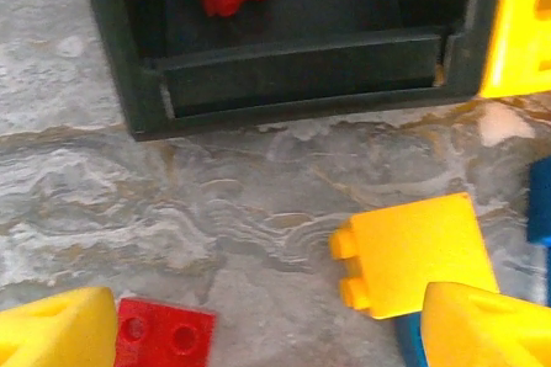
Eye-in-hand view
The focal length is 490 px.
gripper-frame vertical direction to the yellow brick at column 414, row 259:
down
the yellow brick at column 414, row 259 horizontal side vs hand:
right
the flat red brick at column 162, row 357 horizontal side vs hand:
left
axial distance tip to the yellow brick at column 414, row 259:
4.8 centimeters
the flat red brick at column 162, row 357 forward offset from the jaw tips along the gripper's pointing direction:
3.5 centimeters
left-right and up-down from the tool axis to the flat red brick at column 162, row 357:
3.2 centimeters to the left, 5.6 centimeters down
